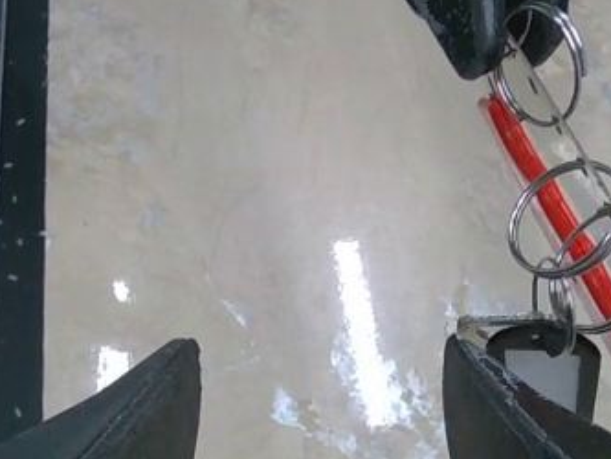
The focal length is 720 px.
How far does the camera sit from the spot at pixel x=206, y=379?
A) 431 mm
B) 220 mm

A

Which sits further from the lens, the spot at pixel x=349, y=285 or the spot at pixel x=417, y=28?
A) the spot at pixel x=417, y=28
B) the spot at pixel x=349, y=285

A

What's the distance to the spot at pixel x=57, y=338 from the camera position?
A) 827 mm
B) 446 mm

B

